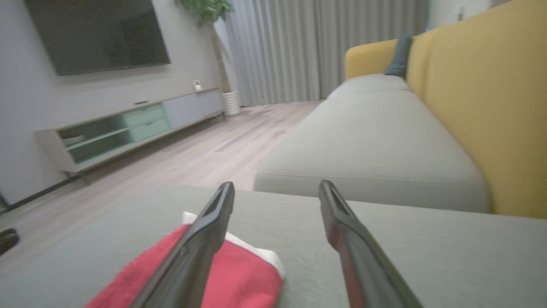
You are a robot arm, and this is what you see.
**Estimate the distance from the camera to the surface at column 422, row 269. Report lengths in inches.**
8

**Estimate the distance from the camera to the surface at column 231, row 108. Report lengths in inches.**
135

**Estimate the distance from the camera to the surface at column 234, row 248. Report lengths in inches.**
8

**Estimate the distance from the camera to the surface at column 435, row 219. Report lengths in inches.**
11

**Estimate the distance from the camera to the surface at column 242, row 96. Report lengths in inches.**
163

